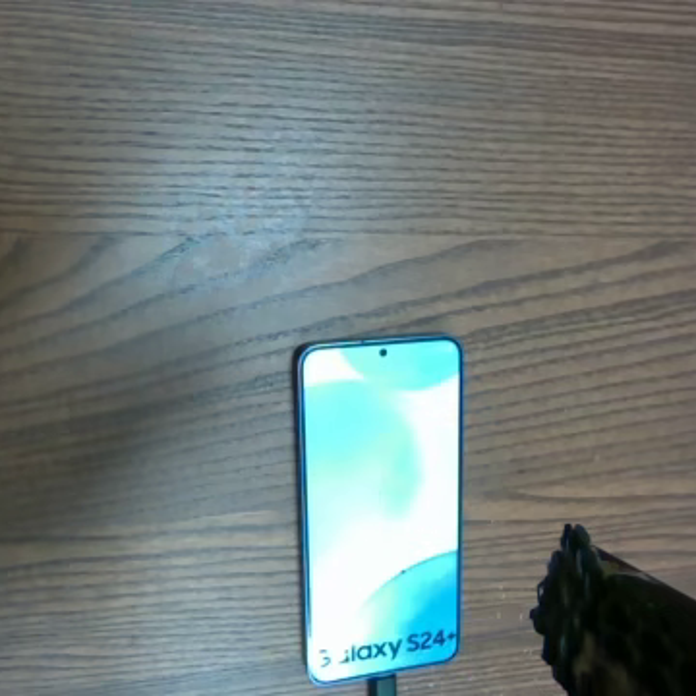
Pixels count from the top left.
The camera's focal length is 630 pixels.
(1) Find the left/right offset of the phone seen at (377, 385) relative to the tips of the gripper.
Solution: 2.1 in right.
(2) What is the depth gap between the gripper fingertips and the phone, along the approach direction only?
Solution: 6.5 in.
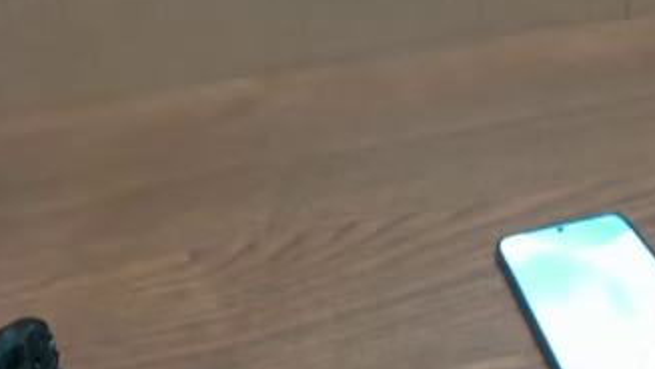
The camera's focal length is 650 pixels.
(3) Find the left/right offset of the phone relative to the tips of the gripper.
Solution: 4.4 in right.
(4) What is the depth gap between the gripper fingertips and the phone, along the approach direction only?
Solution: 6.6 in.
